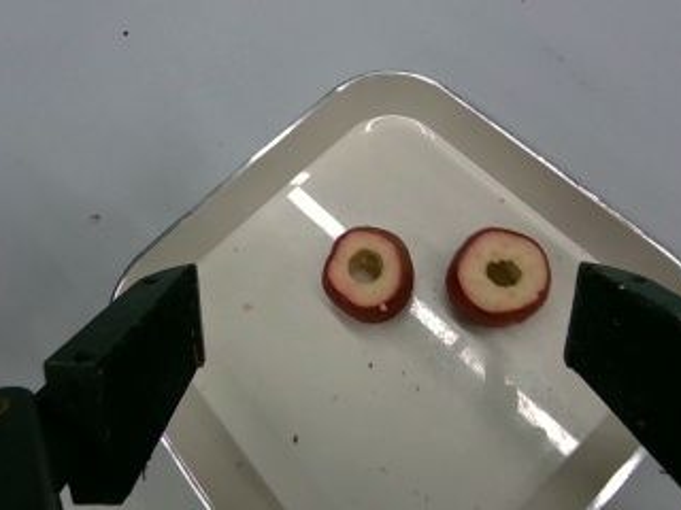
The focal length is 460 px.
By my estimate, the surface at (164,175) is 19.8 cm from the camera.
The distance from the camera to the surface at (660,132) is 16.9 cm.
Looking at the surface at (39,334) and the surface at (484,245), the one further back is the surface at (39,334).
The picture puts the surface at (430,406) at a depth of 14.7 cm.
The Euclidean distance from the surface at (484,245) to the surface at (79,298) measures 15.5 cm.
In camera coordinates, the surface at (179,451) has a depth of 14.1 cm.
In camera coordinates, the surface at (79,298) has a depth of 18.4 cm.
